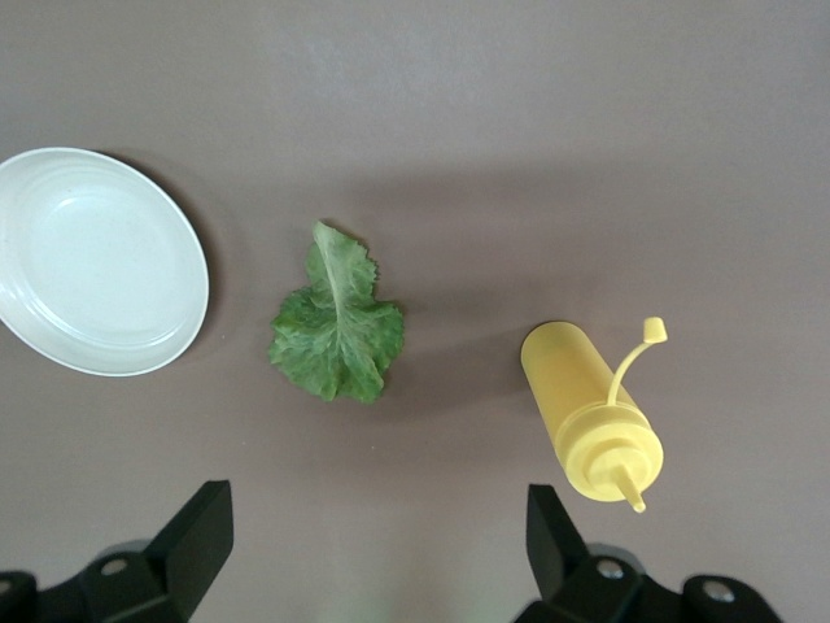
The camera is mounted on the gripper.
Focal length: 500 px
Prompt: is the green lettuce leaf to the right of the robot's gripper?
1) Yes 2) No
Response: 2

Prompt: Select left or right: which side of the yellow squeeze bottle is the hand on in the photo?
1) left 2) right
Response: 1

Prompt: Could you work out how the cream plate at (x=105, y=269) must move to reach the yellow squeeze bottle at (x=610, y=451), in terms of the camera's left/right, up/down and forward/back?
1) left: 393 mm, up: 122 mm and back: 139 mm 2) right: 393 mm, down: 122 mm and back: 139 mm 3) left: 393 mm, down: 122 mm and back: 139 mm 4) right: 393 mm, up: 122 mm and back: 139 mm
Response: 2

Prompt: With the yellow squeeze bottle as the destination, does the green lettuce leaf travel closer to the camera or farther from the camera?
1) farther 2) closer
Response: 2

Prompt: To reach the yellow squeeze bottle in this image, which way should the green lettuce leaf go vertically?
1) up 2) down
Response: 2

